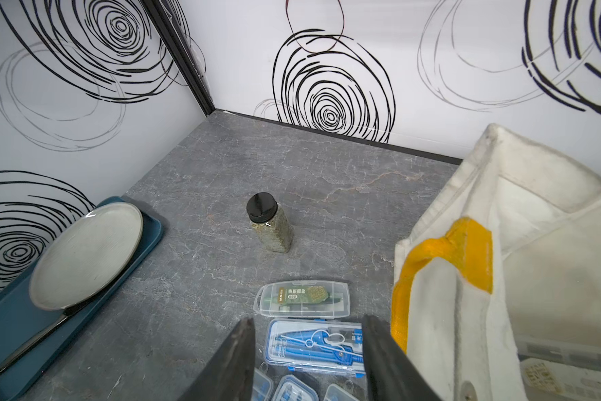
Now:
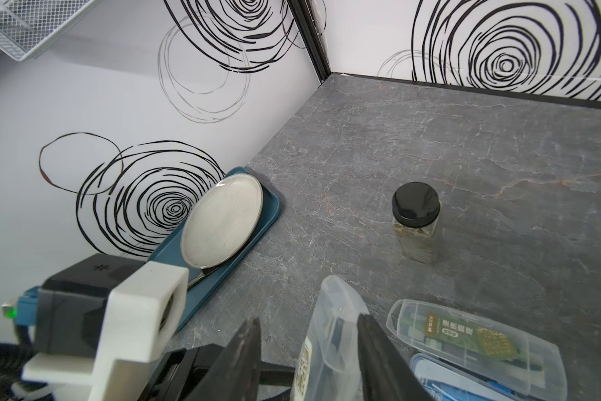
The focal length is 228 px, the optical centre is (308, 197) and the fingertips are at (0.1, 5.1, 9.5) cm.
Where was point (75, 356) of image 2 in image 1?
out of view
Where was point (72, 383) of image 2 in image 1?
out of view
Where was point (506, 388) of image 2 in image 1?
[323, 319]
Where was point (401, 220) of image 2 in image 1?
[254, 219]
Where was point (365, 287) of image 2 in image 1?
[240, 281]
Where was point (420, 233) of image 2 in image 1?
[268, 227]
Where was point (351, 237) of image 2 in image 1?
[230, 244]
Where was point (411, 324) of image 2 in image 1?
[270, 301]
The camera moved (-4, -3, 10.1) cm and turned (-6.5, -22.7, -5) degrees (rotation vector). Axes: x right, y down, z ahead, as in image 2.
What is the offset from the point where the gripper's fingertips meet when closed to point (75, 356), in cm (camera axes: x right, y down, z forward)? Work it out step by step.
In image 1: out of view, so can't triangulate
Estimated depth ≈ 9.0 cm
Right of the camera ≈ -9.2 cm
Down from the camera ≈ 5.9 cm
Offset = (right, down, depth) - fingertips = (-9.2, 5.9, 9.0) - (0.1, 5.1, 9.5) = (-9.3, 0.8, -0.5) cm
If I closed now, would that point be between the fingertips? no
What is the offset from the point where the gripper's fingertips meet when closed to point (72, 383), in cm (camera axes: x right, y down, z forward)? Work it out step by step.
In image 1: out of view, so can't triangulate
Estimated depth ≈ 8.9 cm
Right of the camera ≈ -9.2 cm
Down from the camera ≈ 6.8 cm
Offset = (right, down, depth) - fingertips = (-9.2, 6.8, 8.9) - (0.1, 5.1, 9.5) = (-9.3, 1.7, -0.6) cm
If I closed now, would that point be between the fingertips? no
